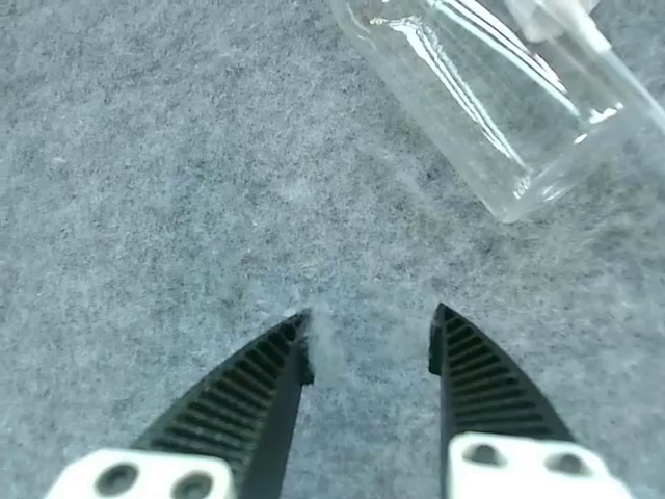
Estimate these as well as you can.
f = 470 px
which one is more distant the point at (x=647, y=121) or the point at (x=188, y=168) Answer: the point at (x=188, y=168)
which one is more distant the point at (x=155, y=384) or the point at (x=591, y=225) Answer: the point at (x=155, y=384)
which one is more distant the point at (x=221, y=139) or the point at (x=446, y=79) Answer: the point at (x=221, y=139)
